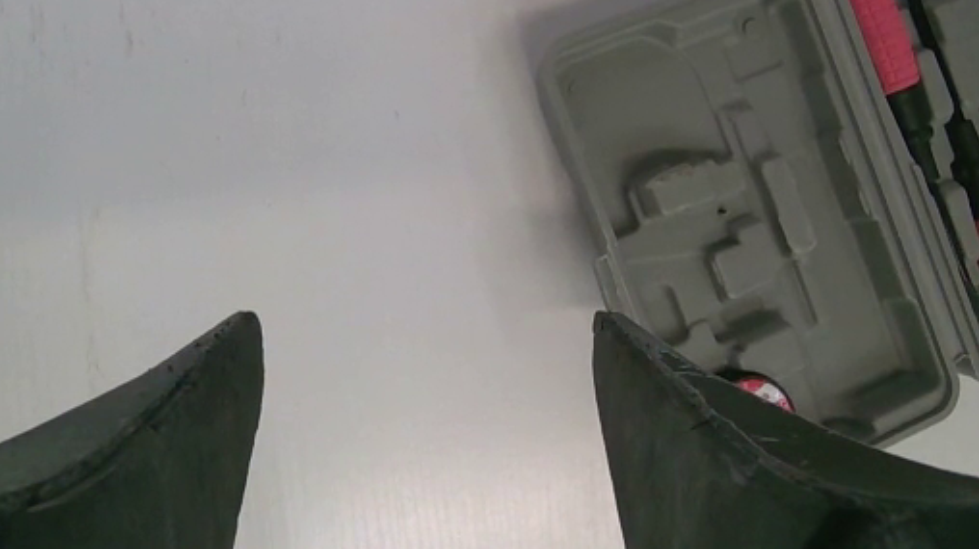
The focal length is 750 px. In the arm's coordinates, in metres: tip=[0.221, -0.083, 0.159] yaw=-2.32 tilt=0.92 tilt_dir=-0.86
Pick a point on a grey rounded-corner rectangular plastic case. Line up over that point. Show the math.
Grey rounded-corner rectangular plastic case: pixel (767, 226)
Where the gripper would land: (376, 301)
Gap right in the picture ~ 0.161 m
Gap up in the picture ~ 0.030 m
Picture right, in the arm's axes = (cos(yaw), sin(yaw)) = (cos(-2.32), sin(-2.32)) = (-0.681, -0.732)
Picture up, in the arm's axes = (-sin(yaw), cos(yaw)) = (0.732, -0.681)
Move = gap right * picture right + gap up * picture up = 0.161 * (-0.681, -0.732) + 0.030 * (0.732, -0.681) = (-0.088, -0.138) m
Goal = tip + move = (0.221, -0.083) + (-0.088, -0.138) = (0.133, -0.221) m
Length of the move = sqrt((-0.088)**2 + (-0.138)**2) = 0.164 m
Already lined up (within 0.02 m)? 0.164 >= 0.02, so no
